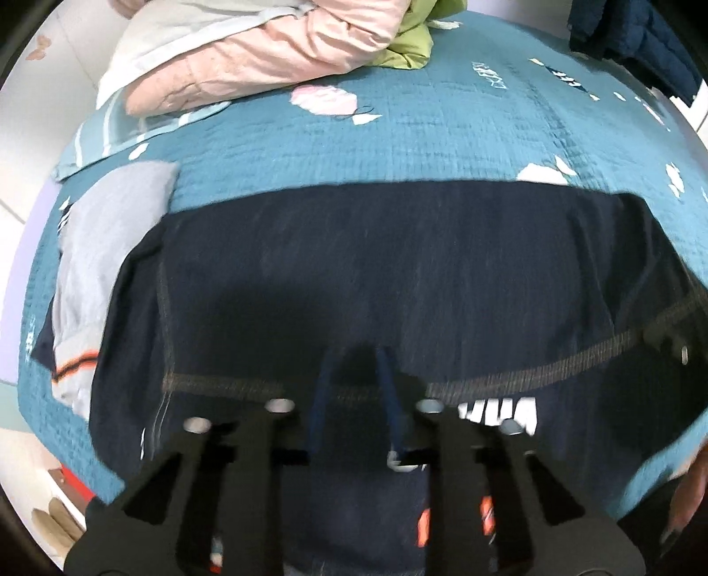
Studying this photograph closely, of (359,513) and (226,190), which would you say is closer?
(359,513)

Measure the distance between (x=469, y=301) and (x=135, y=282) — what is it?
26.6cm

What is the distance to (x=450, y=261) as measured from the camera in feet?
0.606

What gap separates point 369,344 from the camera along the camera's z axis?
170 millimetres

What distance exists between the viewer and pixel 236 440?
0.205ft

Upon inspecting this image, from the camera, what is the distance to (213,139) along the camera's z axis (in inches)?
10.92

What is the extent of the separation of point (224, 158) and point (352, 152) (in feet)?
0.483

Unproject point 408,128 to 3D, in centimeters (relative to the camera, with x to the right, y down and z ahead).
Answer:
(5.7, -16.7, 25.2)

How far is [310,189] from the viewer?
21.5cm

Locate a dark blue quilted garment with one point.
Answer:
(637, 40)

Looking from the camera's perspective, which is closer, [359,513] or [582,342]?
[359,513]

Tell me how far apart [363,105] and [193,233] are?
0.235 meters

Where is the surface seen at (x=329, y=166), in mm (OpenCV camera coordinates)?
(-24, -112, 238)

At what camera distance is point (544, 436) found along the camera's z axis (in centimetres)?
13.8

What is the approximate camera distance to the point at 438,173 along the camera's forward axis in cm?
22.7

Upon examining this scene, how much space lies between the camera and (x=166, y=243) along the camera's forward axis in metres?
0.188

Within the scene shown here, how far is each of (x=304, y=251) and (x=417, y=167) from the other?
0.132 meters

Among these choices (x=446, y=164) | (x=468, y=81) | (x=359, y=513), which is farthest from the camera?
(x=468, y=81)
